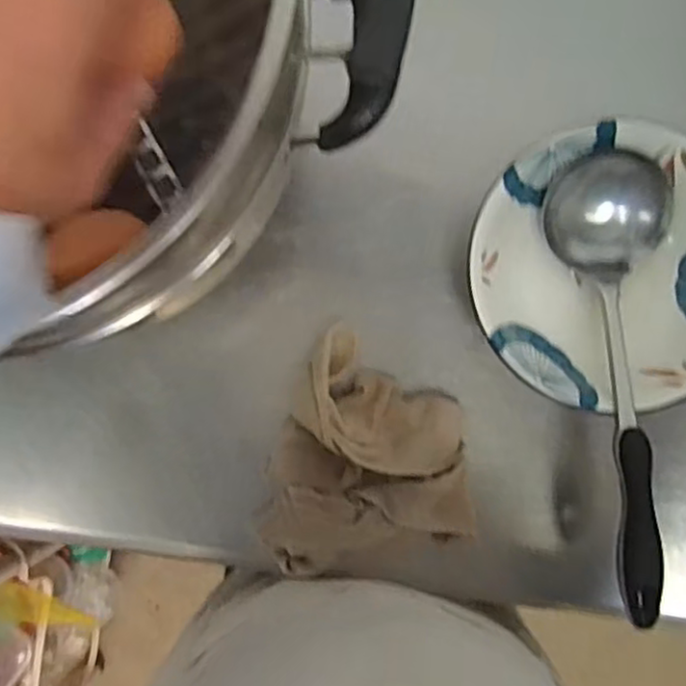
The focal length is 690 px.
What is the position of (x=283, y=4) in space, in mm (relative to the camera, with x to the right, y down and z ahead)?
(-23, -133, 271)

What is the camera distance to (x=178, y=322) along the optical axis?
0.555 m

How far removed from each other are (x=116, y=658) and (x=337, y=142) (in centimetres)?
123.9

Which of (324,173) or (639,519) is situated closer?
(639,519)

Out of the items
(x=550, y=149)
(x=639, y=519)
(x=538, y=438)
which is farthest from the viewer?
(x=538, y=438)

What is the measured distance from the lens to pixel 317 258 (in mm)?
565

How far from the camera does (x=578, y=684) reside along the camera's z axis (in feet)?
4.462

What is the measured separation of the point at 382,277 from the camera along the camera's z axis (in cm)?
56.3

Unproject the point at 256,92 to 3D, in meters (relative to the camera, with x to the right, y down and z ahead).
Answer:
(-0.034, -0.099, 0.272)

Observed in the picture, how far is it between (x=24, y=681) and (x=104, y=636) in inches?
11.89

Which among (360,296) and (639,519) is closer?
(639,519)

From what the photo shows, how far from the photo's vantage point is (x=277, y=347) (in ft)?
1.862

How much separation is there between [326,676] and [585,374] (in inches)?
12.09

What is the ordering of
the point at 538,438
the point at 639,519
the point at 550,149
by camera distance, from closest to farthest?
the point at 639,519 → the point at 550,149 → the point at 538,438

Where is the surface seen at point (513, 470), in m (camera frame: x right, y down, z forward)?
(0.139, 0.104, 0.561)

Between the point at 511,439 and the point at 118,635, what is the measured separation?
3.427ft

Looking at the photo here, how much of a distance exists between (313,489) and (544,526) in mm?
194

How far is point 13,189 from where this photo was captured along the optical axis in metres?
0.195

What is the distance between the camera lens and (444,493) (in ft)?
1.720

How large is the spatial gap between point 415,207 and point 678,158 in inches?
7.62

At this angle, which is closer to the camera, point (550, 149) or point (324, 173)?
point (550, 149)

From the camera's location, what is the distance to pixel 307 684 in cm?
28.3

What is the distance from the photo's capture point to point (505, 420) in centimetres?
55.8
